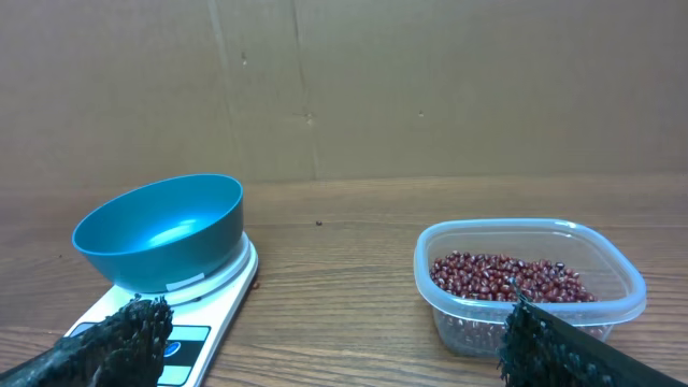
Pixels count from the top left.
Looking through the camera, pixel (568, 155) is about 56.0 centimeters away.
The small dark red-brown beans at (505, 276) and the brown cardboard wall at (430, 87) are 35.0 centimeters apart.
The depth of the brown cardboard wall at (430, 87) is 55.3 centimeters.
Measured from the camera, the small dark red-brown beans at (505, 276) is 29.6 centimeters away.
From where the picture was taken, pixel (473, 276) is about 29.8 centimeters away.
